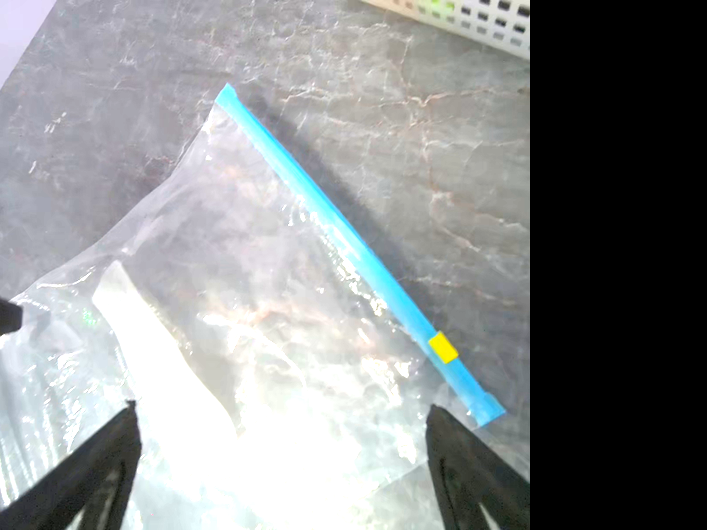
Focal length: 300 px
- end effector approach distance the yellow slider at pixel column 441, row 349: 0.061 m.
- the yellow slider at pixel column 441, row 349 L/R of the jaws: Right.
